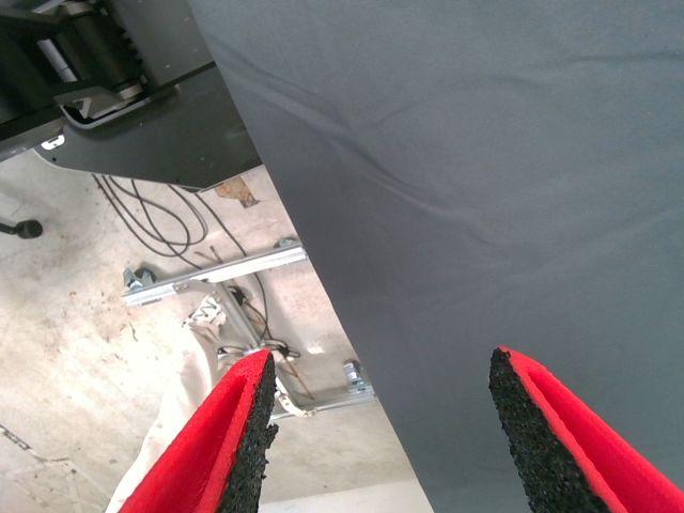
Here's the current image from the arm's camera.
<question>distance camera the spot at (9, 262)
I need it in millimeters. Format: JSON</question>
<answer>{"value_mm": 1494}</answer>
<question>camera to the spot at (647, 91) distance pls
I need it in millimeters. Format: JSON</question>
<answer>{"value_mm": 245}</answer>
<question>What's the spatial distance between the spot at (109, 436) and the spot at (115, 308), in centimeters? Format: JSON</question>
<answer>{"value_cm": 90.6}</answer>
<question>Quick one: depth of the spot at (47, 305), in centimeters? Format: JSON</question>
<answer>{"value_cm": 160.3}</answer>
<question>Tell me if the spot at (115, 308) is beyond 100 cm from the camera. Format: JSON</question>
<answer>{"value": true}</answer>
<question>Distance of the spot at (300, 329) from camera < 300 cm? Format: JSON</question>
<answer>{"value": true}</answer>
